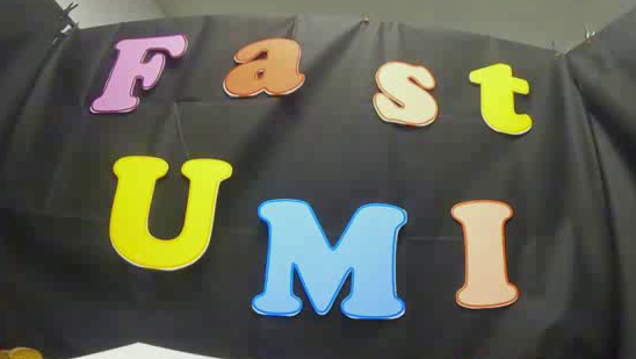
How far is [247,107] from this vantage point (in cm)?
95.8

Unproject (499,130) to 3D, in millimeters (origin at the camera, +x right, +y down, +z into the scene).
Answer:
(472, -156, 889)

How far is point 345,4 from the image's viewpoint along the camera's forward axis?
7.068 ft

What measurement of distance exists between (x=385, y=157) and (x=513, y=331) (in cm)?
56.8

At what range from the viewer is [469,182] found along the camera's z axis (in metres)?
0.851

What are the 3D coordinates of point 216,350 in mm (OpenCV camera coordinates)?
(-248, 440, 759)

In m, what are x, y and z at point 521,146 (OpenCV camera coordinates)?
(0.530, -0.109, 0.871)

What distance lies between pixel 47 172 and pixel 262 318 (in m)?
0.806

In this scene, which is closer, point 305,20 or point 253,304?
point 253,304

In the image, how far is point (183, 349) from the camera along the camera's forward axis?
760 millimetres

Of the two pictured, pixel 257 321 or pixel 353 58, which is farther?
pixel 353 58

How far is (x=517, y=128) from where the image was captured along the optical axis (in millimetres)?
887

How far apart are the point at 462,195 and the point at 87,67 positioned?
1230 mm

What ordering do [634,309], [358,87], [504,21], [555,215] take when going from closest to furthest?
1. [634,309]
2. [555,215]
3. [358,87]
4. [504,21]

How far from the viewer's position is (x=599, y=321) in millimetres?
608

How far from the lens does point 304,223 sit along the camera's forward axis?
0.845 meters

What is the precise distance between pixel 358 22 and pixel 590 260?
100.1cm

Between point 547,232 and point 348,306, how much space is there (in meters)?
0.524

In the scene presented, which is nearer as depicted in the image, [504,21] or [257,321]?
[257,321]

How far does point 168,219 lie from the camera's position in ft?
2.830

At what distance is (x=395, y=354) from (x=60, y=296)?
893 mm

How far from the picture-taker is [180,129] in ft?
3.100

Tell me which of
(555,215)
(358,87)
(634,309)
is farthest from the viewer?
(358,87)
